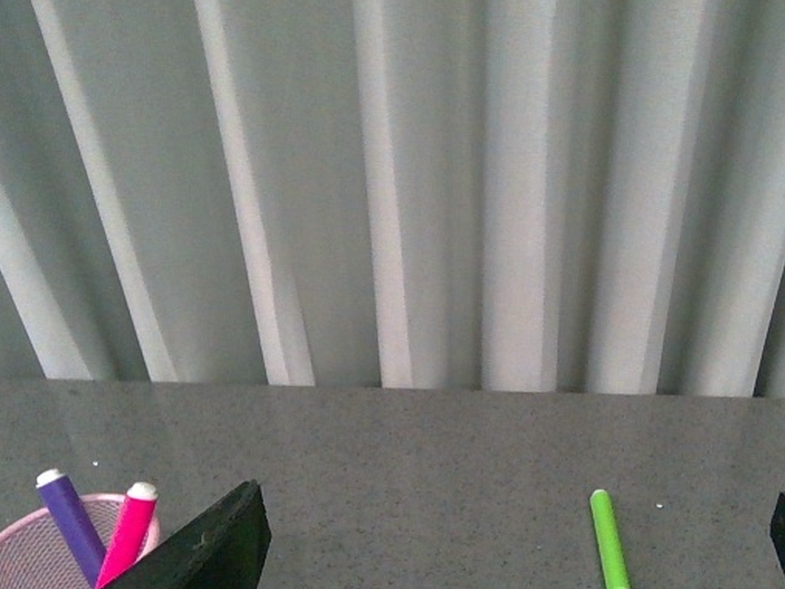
Tell me the sideways offset of the cup near (27, 583) relative to the end effector. Use cm. Answer in a sentence.
Answer:
For the fingers to line up with the cup near (27, 583), the hand should shift 24.7 centimetres to the left.
If the gripper were to line up with the pink pen near (123, 529), would it shift left or right? Answer in a sentence.
Answer:
In this image, the pink pen near (123, 529) sits on the gripper's left.
Which way should the end effector shift to line up with the purple pen near (70, 523), left or right? Answer in a sentence.
Answer:
The side of the gripper that the purple pen near (70, 523) is on is the left.
